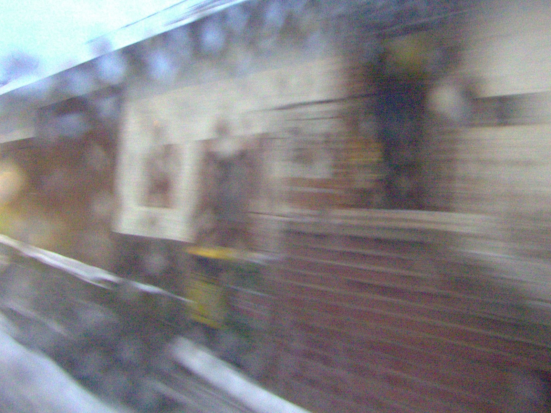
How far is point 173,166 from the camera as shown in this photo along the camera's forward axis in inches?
204

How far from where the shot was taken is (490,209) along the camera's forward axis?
9.51ft

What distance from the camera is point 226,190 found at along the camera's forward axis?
4.97 metres

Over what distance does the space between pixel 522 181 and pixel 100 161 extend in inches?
256

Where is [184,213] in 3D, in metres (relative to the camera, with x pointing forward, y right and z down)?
(5.02, -1.35, 0.11)

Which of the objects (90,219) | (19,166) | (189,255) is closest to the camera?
(189,255)

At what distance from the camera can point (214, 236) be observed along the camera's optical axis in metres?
4.91

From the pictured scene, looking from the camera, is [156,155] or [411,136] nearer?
[411,136]

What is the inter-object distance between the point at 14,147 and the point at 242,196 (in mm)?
7234

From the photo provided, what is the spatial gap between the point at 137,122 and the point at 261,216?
10.0 ft

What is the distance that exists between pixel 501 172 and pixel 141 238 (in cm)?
496

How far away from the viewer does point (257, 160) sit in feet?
14.2

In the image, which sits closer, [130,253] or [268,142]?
[268,142]

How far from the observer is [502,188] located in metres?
2.87

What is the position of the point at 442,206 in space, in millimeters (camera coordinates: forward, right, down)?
(3363, 1669, 3)

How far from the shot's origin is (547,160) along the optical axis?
273 cm

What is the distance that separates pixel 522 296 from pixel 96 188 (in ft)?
21.7

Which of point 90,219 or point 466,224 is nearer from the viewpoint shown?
point 466,224

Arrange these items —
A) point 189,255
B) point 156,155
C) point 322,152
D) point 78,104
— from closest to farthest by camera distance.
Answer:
1. point 322,152
2. point 189,255
3. point 156,155
4. point 78,104

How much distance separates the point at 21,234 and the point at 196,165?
19.4 feet

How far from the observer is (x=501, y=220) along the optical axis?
2.84 metres

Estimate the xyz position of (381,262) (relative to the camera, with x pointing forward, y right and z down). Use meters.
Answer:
(2.14, 0.68, 0.34)

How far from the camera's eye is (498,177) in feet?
9.52
